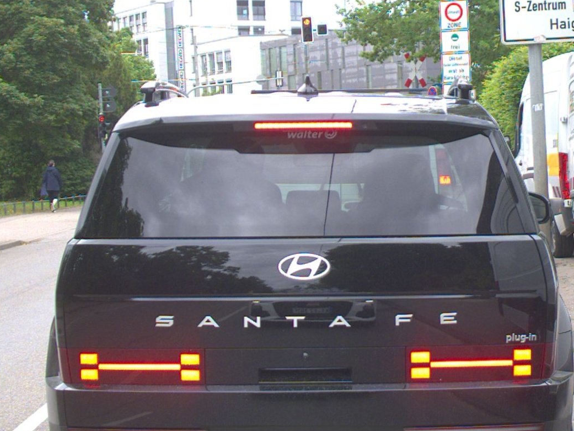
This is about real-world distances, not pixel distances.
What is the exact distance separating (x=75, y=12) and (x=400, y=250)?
2106 inches

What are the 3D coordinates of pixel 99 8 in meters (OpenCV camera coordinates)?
(-5.84, -6.41, 59.12)

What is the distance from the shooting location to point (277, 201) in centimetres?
801

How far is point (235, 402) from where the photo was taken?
609cm

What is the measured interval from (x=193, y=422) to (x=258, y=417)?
0.21 metres

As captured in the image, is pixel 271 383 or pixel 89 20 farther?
pixel 89 20

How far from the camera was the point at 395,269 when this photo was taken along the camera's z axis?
19.9 ft

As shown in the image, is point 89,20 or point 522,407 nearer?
point 522,407

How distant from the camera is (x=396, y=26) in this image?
212 ft

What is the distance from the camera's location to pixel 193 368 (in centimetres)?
606

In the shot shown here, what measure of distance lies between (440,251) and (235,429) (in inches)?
34.1

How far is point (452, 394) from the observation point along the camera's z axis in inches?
239

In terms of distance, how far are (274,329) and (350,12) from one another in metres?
59.0

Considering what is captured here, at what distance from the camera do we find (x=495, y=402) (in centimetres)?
612

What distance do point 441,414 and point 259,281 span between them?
0.71m

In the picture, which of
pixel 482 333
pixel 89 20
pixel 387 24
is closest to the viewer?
pixel 482 333

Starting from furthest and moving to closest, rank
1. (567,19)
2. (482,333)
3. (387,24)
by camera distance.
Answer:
1. (387,24)
2. (567,19)
3. (482,333)

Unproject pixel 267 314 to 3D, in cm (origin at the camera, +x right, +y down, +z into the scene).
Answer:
(-6, 30, 577)

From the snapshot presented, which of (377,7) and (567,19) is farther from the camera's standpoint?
(377,7)

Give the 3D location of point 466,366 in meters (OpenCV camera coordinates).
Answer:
(0.58, 0.48, 6.06)

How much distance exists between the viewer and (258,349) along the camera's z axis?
20.0ft

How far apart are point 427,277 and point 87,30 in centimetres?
5336

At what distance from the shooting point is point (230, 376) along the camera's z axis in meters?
6.03
